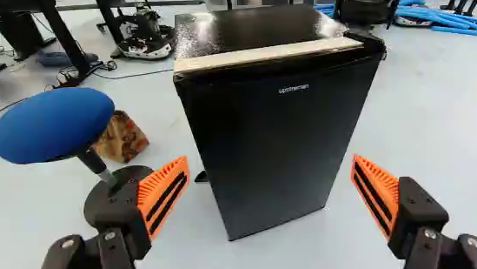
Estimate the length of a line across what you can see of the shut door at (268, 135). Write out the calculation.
Actual size ≈ 44.1 cm
Edge pixels: (202, 159), (362, 103)
Apparent size = √((362 - 202)² + (159 - 103)²) = 170 px
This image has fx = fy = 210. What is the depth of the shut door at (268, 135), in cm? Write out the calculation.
Depth = focal length × actual size / apparent size = 210 × 44.1 / 170 = 54.5 cm
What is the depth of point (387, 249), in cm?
84.5
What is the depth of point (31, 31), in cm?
235.3
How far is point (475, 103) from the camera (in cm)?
158.7
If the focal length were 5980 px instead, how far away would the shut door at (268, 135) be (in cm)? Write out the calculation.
Depth = focal length × actual size / apparent size = 5980 × 44.1 / 170 = 1551.3 cm
